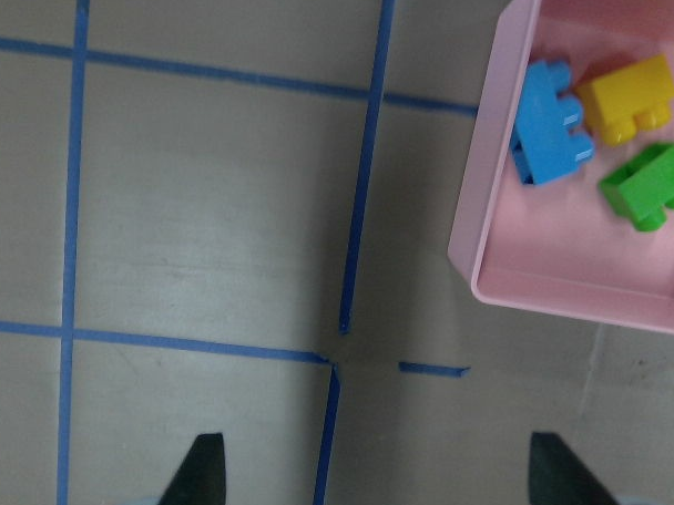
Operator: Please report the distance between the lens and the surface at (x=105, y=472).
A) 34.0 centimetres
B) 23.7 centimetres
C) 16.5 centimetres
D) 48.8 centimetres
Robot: D
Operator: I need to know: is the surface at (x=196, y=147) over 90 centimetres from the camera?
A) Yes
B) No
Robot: B
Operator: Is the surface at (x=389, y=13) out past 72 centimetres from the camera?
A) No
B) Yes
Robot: A
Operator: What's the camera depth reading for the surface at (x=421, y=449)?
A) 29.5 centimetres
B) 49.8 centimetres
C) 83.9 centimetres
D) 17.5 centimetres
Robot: B
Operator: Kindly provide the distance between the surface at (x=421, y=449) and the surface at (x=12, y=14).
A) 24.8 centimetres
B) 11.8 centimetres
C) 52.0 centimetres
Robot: C
